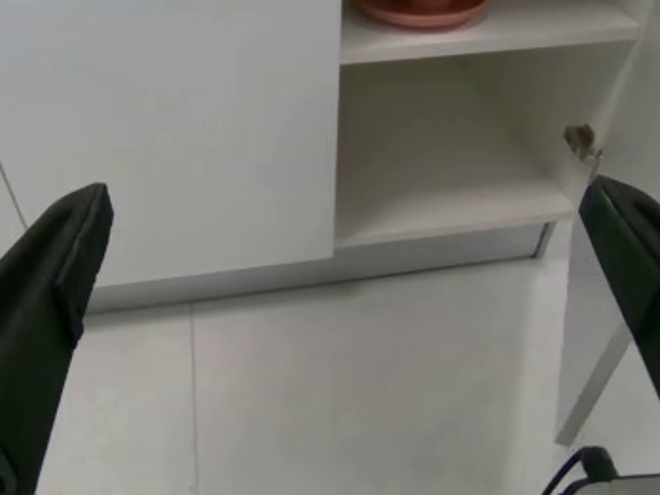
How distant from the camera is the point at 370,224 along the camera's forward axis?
0.89m

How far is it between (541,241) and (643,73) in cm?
32.3

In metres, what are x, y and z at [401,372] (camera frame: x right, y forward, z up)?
(0.098, 0.854, -0.169)

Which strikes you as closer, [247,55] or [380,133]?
[247,55]

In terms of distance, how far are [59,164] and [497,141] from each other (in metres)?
0.66

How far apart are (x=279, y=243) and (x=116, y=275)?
0.21m

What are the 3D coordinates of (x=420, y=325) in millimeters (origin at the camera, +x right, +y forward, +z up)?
(131, 908, -112)

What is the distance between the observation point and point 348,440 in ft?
2.56

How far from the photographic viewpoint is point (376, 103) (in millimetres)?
1069

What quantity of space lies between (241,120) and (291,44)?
10.1 centimetres

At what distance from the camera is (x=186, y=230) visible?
77.6 cm

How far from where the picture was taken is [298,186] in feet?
2.53

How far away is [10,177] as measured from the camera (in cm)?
68.6

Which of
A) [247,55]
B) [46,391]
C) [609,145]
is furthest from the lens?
[609,145]

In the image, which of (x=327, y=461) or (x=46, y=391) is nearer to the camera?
(x=46, y=391)

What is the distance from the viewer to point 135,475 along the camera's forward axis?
740mm

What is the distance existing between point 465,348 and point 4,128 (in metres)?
0.64

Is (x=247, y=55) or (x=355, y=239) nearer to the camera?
(x=247, y=55)

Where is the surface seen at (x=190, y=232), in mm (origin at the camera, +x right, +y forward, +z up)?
(-173, 780, 19)

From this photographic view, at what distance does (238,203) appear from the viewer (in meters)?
0.77

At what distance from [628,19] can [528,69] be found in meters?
0.24

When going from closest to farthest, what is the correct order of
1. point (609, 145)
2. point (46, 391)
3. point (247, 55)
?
point (46, 391) < point (247, 55) < point (609, 145)

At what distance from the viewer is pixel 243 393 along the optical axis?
2.699ft
